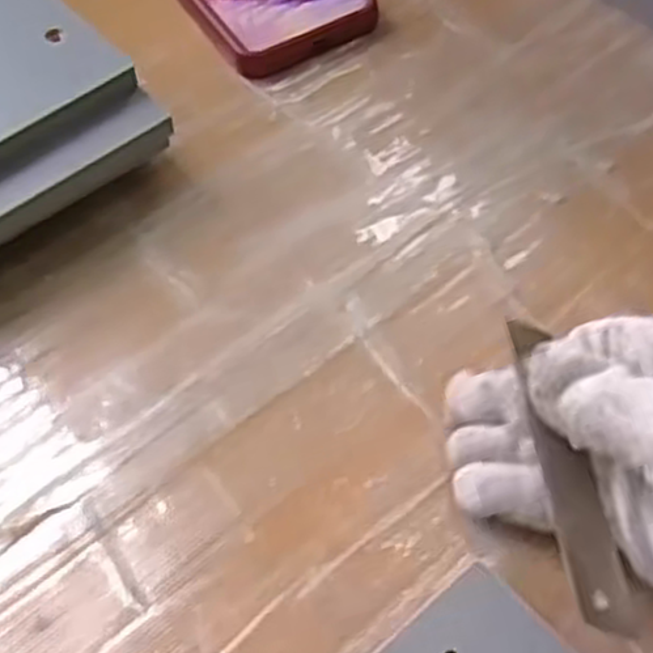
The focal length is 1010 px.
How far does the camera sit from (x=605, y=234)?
0.433 m

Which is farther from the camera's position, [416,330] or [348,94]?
[348,94]

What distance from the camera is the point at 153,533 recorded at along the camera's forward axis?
1.163ft

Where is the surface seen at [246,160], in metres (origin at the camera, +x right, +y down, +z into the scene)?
(-0.035, -0.074, 0.447)

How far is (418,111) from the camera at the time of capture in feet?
1.531

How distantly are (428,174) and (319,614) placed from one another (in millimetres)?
197

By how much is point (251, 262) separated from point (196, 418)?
74 millimetres

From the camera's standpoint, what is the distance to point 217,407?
1.248 ft

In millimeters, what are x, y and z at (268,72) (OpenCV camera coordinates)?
(-28, -122, 481)

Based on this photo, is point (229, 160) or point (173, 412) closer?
point (173, 412)

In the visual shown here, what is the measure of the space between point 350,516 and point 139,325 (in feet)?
0.374

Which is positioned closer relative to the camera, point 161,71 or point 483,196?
point 483,196

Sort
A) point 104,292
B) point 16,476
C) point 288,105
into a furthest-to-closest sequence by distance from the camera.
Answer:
point 288,105, point 104,292, point 16,476

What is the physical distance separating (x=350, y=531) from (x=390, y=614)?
3.1cm

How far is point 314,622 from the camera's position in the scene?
0.338 metres

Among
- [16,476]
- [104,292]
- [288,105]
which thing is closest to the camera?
[16,476]

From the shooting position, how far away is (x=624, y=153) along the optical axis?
45.4cm

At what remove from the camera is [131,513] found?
0.358 metres

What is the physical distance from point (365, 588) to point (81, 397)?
12.8 centimetres

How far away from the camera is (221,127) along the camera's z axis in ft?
1.511

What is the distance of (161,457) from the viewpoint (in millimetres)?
370

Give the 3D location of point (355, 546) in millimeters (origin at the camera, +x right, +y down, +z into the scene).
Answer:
(10, 76, 353)

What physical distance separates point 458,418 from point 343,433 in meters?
0.043
